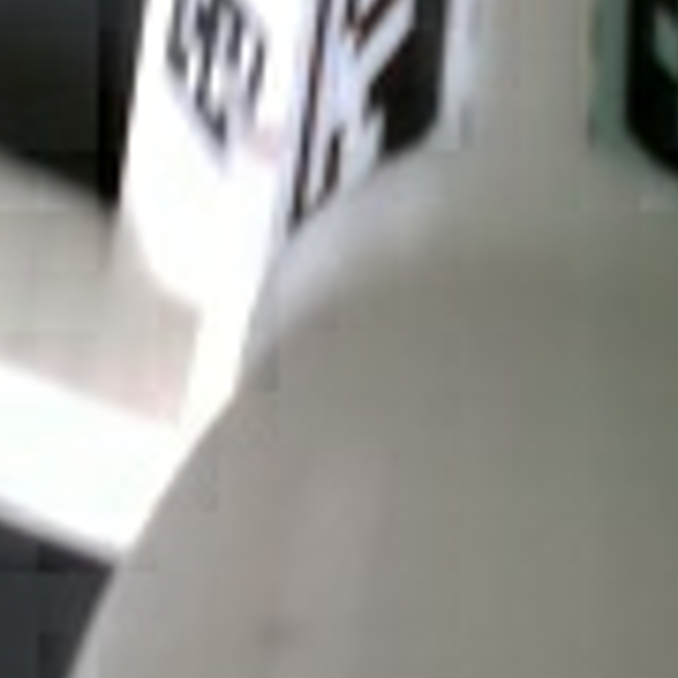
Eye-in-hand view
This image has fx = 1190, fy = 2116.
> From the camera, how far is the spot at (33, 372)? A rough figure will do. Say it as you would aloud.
Two hundred fourteen millimetres
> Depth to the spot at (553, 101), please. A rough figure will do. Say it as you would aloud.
Seventy-eight millimetres
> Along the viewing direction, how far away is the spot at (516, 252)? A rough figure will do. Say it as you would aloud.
Seventy-two millimetres
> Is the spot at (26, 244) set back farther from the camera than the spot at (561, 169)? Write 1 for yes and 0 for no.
1
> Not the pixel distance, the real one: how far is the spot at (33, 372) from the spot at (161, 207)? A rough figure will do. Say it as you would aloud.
Twenty-seven millimetres
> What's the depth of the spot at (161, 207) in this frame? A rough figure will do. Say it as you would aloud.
Two hundred fifteen millimetres
